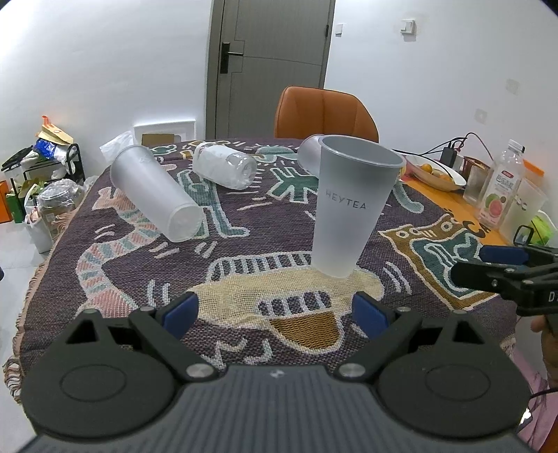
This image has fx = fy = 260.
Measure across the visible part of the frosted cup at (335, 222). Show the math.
Physical size: about 15.3 cm
Edge pixels: (318, 271), (366, 139)
Size in the image = sqrt((366 - 318)^2 + (271 - 139)^2) = 140 px
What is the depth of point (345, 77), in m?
1.479
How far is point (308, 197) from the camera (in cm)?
44.0
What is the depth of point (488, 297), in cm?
27.6
